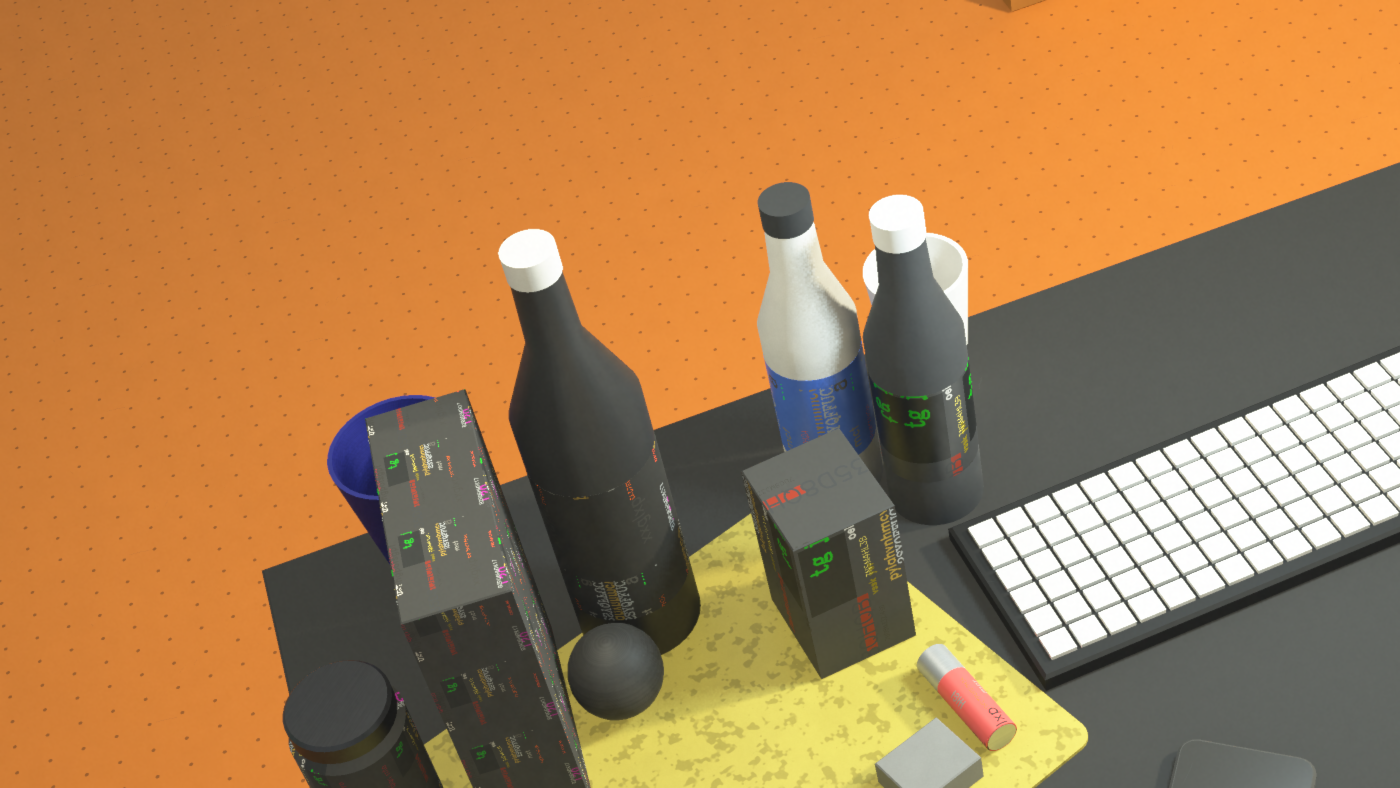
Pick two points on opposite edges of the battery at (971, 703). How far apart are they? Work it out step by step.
Real size ≈ 7.3 cm
Edge pixels: (925, 650), (1007, 744)
Size in pixels = √((1007 - 925)² + (744 - 650)²) = 125 px
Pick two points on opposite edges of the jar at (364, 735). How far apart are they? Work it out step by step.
Real size ≈ 6.4 cm
Edge pixels: (298, 765), (409, 715)
Size in pixels = √((409 - 298)² + (765 - 715)²) = 122 px
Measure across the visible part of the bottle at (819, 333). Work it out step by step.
Real size ≈ 5.8 cm
Edge pixels: (761, 344), (858, 327)
Size in pixels = √((858 - 761)² + (344 - 327)²) = 98 px
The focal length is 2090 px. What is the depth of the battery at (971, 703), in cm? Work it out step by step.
Depth = focal length × real size / size in pixels = 2090 × 7.3 / 125 = 122.1 cm
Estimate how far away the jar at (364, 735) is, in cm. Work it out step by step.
Depth = focal length × real size / size in pixels = 2090 × 6.4 / 122 = 109.6 cm
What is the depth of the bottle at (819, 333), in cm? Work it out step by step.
Depth = focal length × real size / size in pixels = 2090 × 5.8 / 98 = 123.7 cm
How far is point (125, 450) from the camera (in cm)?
240.0
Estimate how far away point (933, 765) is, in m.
1.149
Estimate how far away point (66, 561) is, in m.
2.290
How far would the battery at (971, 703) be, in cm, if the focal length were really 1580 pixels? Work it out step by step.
Depth = focal length × real size / size in pixels = 1580 × 7.3 / 125 = 92.3 cm
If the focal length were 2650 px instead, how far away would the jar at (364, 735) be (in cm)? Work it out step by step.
Depth = focal length × real size / size in pixels = 2650 × 6.4 / 122 = 139.0 cm
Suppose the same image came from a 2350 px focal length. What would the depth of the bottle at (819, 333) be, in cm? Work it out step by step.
Depth = focal length × real size / size in pixels = 2350 × 5.8 / 98 = 139.1 cm
